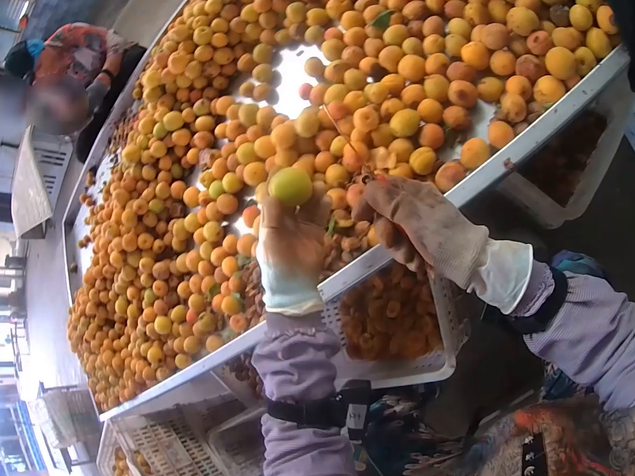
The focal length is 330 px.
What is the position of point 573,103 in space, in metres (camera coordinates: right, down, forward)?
(0.310, -0.156, 0.282)

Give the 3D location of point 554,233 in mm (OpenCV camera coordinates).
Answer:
(565, -4, 638)

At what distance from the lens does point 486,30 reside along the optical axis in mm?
340

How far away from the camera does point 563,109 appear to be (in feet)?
0.96

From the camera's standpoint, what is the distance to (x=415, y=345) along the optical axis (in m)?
0.69

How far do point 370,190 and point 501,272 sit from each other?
13.1 centimetres

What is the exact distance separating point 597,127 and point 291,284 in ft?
2.64

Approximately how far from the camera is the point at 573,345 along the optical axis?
22.0 cm

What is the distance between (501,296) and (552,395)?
0.26m

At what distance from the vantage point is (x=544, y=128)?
30.7 cm

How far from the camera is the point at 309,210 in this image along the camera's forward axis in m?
0.40

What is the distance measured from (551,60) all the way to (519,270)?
286 mm

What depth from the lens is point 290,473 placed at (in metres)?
0.28

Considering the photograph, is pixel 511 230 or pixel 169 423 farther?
pixel 169 423

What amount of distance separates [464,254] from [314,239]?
0.620 feet

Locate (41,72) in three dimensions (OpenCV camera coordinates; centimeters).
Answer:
(-107.8, -64.4, 82.9)

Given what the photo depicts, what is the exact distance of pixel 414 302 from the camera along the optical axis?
0.71 metres

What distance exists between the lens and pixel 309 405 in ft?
1.06

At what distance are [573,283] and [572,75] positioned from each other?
0.27m
